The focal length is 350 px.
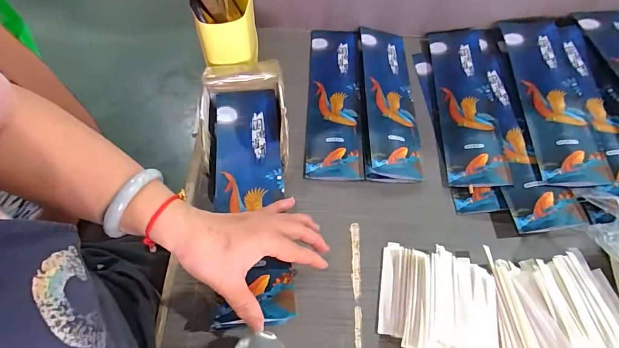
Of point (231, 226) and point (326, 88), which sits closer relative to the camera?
point (231, 226)

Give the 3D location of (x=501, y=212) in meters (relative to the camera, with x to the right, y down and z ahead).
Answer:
(0.235, 0.047, 0.424)

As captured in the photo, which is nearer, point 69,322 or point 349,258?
point 69,322

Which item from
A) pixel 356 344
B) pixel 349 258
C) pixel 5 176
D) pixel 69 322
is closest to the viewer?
pixel 69 322

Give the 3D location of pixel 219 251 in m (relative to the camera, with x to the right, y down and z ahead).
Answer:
(-0.076, 0.065, 0.292)

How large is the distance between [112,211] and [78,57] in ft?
5.712

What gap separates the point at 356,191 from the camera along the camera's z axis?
43.7 cm

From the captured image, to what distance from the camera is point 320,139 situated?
0.462 m

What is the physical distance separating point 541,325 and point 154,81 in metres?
1.572

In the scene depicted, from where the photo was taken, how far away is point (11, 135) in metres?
0.250

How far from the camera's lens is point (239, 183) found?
1.294ft

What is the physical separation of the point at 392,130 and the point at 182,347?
0.351 m

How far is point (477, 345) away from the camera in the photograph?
1.058 ft

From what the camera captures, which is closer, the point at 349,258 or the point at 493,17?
the point at 349,258

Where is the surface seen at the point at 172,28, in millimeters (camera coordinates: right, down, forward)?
(-626, -665, 1584)

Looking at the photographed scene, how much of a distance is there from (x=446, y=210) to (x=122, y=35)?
1773 millimetres

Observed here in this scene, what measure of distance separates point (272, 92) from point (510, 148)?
31.7cm

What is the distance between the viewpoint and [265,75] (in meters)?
0.440

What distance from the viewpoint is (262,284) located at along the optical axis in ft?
1.128

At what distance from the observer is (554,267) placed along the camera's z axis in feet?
1.201

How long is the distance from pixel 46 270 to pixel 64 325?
0.031m

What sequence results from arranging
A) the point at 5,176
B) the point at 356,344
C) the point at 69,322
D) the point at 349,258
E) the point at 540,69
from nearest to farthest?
1. the point at 69,322
2. the point at 5,176
3. the point at 356,344
4. the point at 349,258
5. the point at 540,69

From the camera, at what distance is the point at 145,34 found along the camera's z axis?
163.9cm
